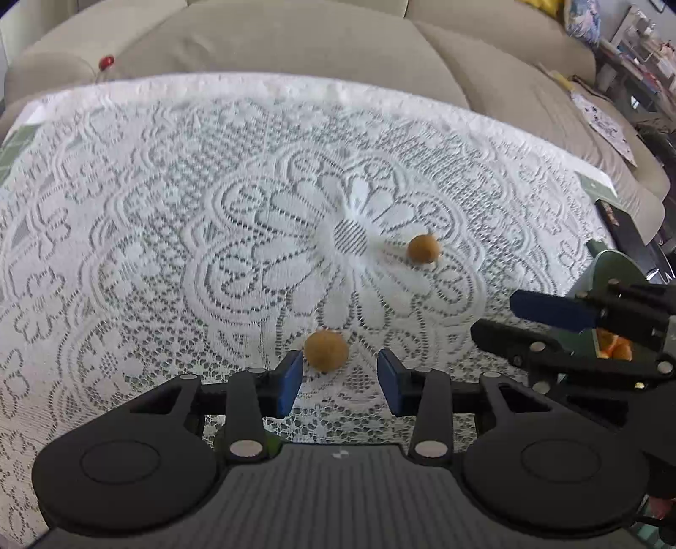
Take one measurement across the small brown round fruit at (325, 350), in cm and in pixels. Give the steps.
Real span ≈ 2.7 cm
Opposite edges: (313, 333), (337, 368)
Span in pixels = √((337 − 313)² + (368 − 333)²) = 42 px
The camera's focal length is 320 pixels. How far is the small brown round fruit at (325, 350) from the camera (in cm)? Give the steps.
Distance = focal length × real span ÷ span in pixels = 320 × 2.7 ÷ 42 = 20.6 cm
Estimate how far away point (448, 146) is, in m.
0.358
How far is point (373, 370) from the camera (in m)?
0.208
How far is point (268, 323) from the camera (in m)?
0.208
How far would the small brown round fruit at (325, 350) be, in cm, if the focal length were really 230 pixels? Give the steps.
Distance = focal length × real span ÷ span in pixels = 230 × 2.7 ÷ 42 = 14.8 cm
